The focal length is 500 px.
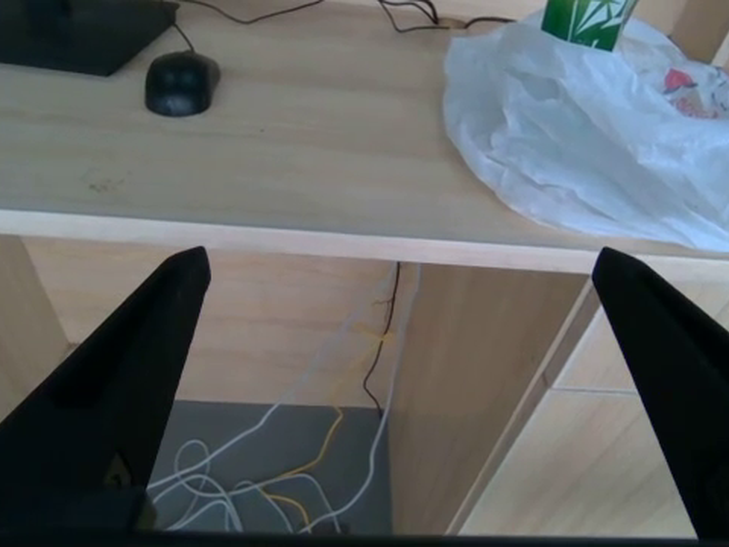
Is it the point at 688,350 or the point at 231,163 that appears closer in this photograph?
the point at 688,350

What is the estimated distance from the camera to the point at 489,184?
1.102ft

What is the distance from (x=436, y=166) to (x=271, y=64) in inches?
8.43

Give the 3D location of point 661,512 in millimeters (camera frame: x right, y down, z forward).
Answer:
(353, 284, 583)

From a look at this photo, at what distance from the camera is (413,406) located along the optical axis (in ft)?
2.925

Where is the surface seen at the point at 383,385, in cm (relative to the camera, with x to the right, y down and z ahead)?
(4.4, 25.3, 113.1)

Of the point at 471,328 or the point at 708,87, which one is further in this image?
the point at 471,328

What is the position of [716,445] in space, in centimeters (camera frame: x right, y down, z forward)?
(6.0, 3.0, 8.4)

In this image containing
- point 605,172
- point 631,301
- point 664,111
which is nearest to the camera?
point 631,301

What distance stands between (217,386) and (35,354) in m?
0.370

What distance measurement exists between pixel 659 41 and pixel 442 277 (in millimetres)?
391

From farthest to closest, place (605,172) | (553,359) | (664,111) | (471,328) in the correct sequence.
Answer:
(471,328), (553,359), (605,172), (664,111)

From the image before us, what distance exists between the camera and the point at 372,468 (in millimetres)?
1098

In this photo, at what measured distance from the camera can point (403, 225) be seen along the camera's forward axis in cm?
30.6

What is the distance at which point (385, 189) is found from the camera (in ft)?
1.101

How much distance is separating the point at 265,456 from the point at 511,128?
0.974 metres

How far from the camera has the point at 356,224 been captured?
30.2 cm

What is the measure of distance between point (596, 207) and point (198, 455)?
40.70 inches

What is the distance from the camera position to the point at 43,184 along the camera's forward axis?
11.89 inches

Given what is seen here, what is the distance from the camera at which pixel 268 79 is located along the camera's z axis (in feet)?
1.471

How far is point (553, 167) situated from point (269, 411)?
39.39 inches

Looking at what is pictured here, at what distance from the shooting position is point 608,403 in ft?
1.395

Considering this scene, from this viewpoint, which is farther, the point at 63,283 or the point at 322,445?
the point at 322,445
